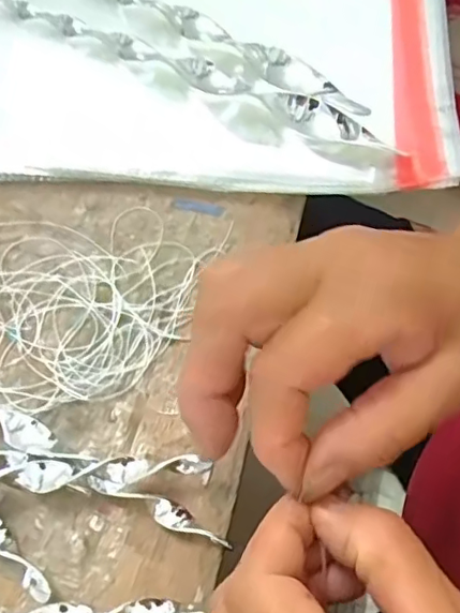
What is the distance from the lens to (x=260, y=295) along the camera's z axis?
0.582 ft

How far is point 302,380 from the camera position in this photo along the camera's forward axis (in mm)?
171

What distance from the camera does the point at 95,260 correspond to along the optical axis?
337 millimetres

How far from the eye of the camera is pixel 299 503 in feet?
0.608

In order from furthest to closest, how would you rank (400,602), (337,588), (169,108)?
1. (169,108)
2. (337,588)
3. (400,602)

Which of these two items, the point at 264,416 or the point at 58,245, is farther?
the point at 58,245

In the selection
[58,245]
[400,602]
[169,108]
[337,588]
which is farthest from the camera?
[169,108]

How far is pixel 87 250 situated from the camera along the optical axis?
341 millimetres

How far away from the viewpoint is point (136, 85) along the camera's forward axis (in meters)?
0.398

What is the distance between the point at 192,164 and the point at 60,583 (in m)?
0.263

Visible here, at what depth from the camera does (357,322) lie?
169 millimetres

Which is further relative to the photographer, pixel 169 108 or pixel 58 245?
pixel 169 108

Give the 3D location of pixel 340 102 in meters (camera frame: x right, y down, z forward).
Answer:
(0.065, -0.120, 0.358)

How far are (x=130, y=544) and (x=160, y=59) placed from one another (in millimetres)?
283

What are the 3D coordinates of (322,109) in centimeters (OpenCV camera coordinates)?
(5.5, -11.6, 35.9)

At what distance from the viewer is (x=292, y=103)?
0.362m

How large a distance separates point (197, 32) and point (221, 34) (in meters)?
0.017

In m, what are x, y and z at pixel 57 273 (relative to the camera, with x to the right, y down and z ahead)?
(-0.093, -0.017, 0.335)

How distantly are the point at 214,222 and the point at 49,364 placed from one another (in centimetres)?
12.0

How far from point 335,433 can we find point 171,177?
8.51 inches

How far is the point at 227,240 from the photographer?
1.127 feet

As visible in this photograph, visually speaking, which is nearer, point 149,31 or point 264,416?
point 264,416

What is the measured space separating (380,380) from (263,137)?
232 millimetres
